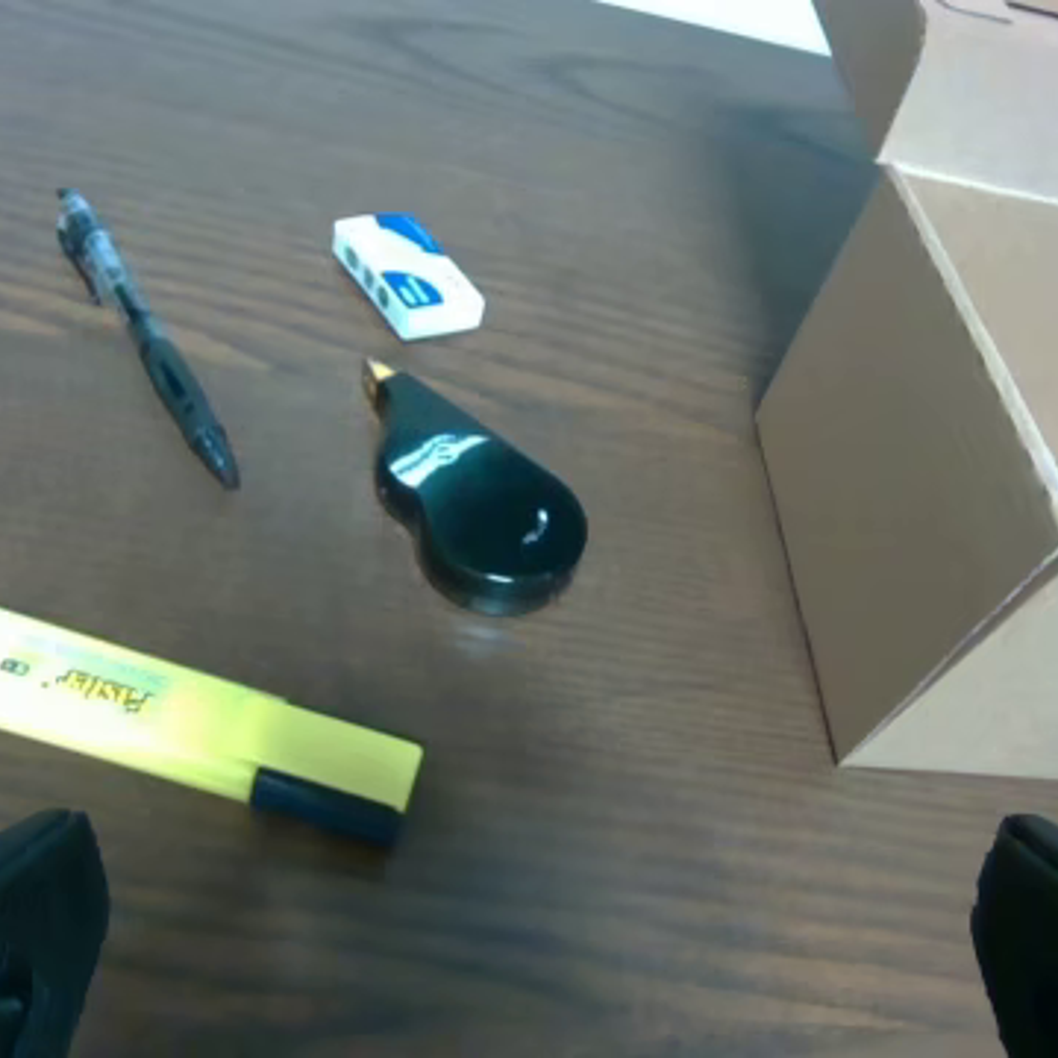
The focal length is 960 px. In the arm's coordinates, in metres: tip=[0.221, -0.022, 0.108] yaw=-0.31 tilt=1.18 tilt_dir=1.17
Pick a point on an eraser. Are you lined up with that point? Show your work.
Eraser: at (418, 289)
Spot straight below the gripper: below the picture
Error right in the picture ≈ -0.016 m
Error up in the picture ≈ 0.229 m
Picture right, in the arm's axes = (cos(yaw), sin(yaw)) = (cos(-0.31), sin(-0.31)) = (0.952, -0.305)
Picture up, in the arm's axes = (-sin(yaw), cos(yaw)) = (0.305, 0.952)
Move = error right × picture right + error up × picture up = -0.016 × (0.952, -0.305) + 0.229 × (0.305, 0.952) = (0.055, 0.223) m
Target = tip + move = (0.221, -0.022) + (0.055, 0.223) = (0.276, 0.201) m
Length of the move = √(0.055² + 0.223²) = 0.230 m
Lined up (within 0.02 m)? 0.230 ≥ 0.02, so no
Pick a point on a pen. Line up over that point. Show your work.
Pen: at (86, 239)
Spot straight below the gripper: below the picture
Error right in the picture ≈ -0.123 m
Error up in the picture ≈ 0.235 m
Picture right, in the arm's axes = (cos(yaw), sin(yaw)) = (cos(-0.31), sin(-0.31)) = (0.952, -0.305)
Picture up, in the arm's axes = (-sin(yaw), cos(yaw)) = (0.305, 0.952)
Move = error right × picture right + error up × picture up = -0.123 × (0.952, -0.305) + 0.235 × (0.305, 0.952) = (-0.045, 0.261) m
Target = tip + move = (0.221, -0.022) + (-0.045, 0.261) = (0.176, 0.239) m
Length of the move = √((-0.045)² + 0.261²) = 0.265 m
Already lined up (within 0.02 m)? 0.265 ≥ 0.02, so no
